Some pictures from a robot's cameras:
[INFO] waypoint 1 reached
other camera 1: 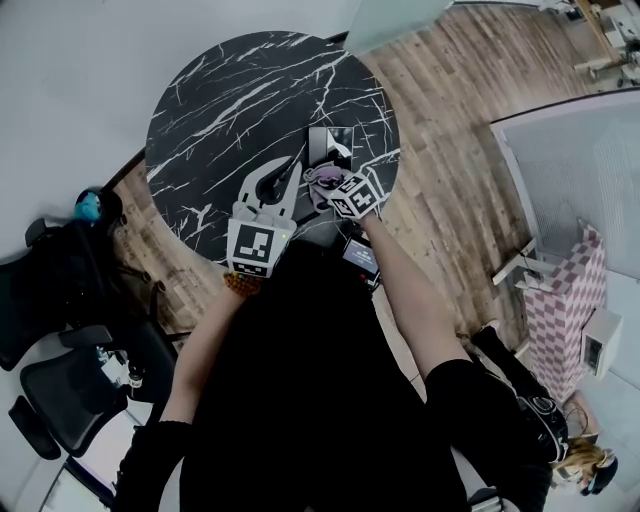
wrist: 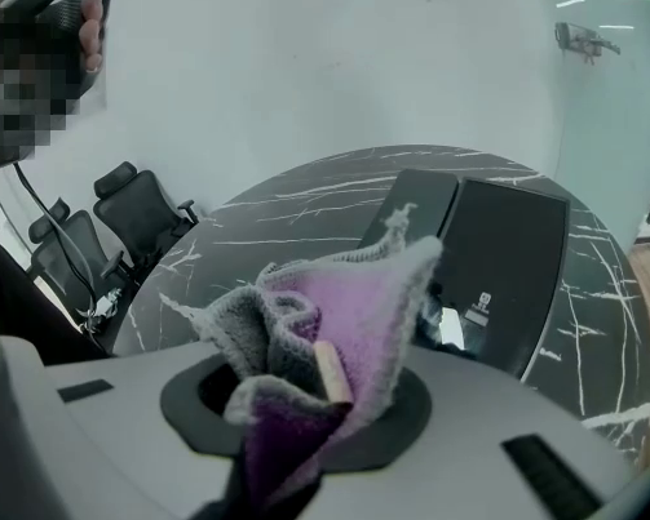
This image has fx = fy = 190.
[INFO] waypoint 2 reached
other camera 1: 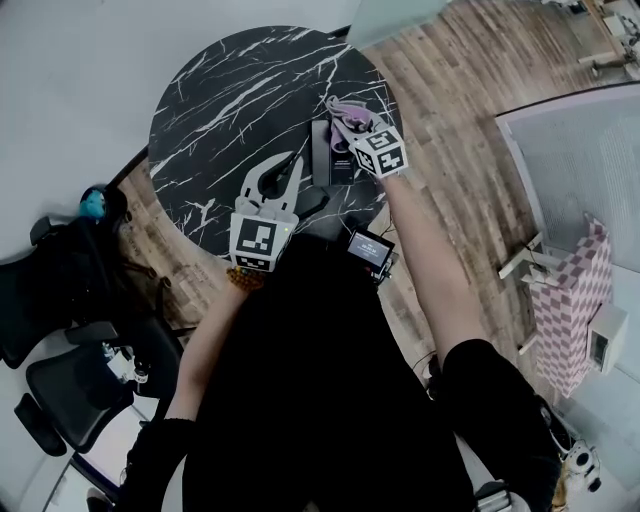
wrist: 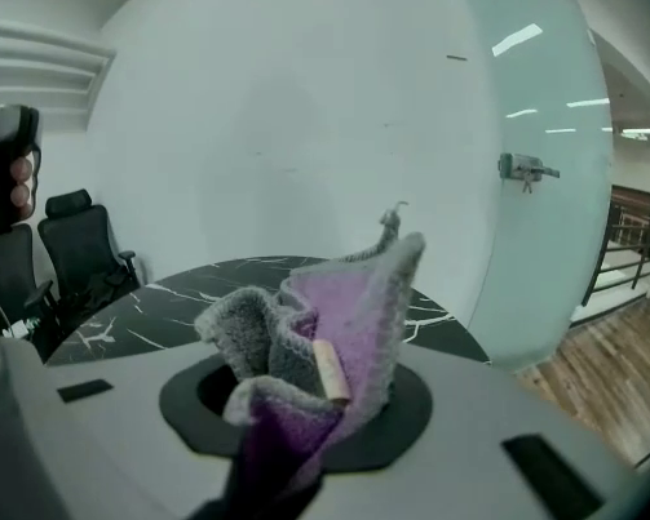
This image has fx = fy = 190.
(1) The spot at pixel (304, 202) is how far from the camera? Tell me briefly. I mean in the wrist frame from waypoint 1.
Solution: 37.3 centimeters.
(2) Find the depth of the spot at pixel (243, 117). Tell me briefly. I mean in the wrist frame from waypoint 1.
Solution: Its depth is about 67.4 centimeters.
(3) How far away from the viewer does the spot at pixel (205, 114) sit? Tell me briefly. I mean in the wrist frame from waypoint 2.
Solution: Close to 61.4 centimeters.
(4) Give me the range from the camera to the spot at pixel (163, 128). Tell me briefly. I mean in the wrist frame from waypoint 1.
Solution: About 77.9 centimeters from the camera.
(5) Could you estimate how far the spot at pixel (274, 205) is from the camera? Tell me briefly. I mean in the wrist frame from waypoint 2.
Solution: The camera is 74.5 centimeters from the spot at pixel (274, 205).
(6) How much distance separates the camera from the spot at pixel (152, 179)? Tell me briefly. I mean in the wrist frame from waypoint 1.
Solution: I'd estimate 102.9 centimeters.
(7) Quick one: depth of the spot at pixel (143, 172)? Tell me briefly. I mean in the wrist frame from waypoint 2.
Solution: 75.0 centimeters.
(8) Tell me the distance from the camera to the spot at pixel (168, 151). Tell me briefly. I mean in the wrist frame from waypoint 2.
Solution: Looks like 69.3 centimeters.
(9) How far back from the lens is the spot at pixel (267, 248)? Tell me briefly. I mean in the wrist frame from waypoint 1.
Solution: It's 29.1 centimeters away.
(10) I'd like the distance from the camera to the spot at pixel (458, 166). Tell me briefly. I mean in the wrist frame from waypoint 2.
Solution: Around 60.1 centimeters.
